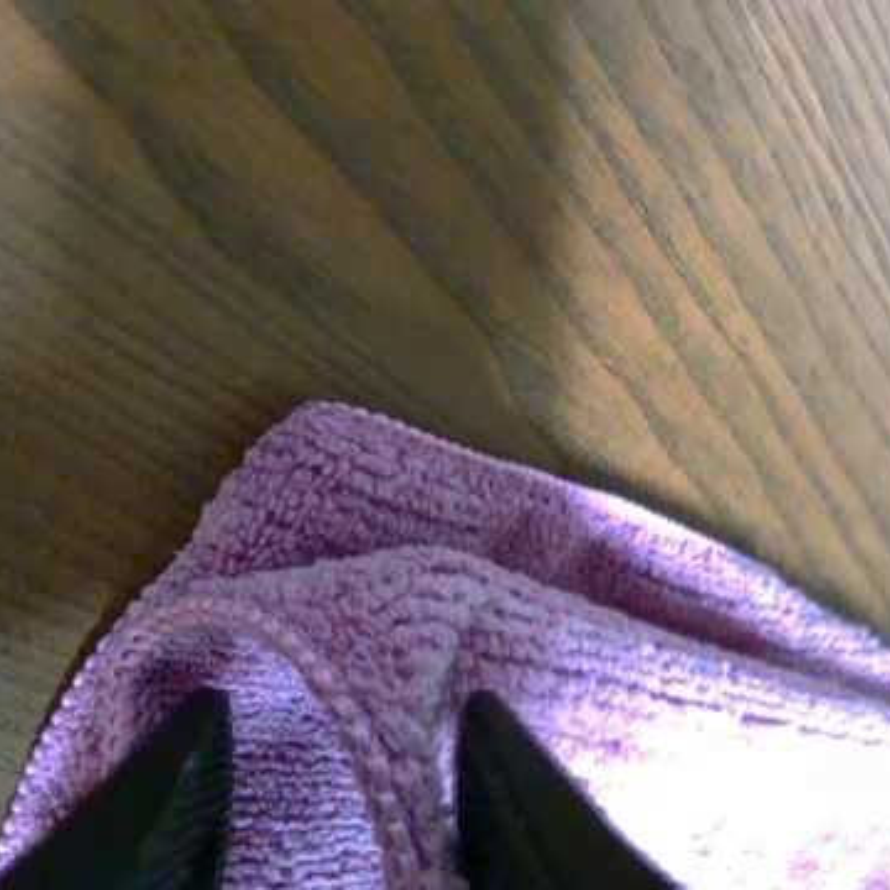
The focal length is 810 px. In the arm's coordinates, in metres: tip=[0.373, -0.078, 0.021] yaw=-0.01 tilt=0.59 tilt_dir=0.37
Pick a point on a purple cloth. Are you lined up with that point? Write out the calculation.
Purple cloth: at (399, 577)
Where the gripper would land: (330, 729)
Error right in the image ≈ 0.014 m
Error up in the image ≈ 0.014 m
Image right, in the arm's axes = (cos(yaw), sin(yaw)) = (cos(-0.01), sin(-0.01)) = (1.000, -0.010)
Image up, in the arm's axes = (-sin(yaw), cos(yaw)) = (0.010, 1.000)
Move = error right · image right + error up · image up = 0.014 · (1.000, -0.010) + 0.014 · (0.010, 1.000) = (0.014, 0.014) m
Target = tip + move = (0.373, -0.078) + (0.014, 0.014) = (0.387, -0.064) m
Length of the move = √(0.014² + 0.014²) = 0.01980 m
Lined up (within 0.02 m)? 0.01980 < 0.02, so yes
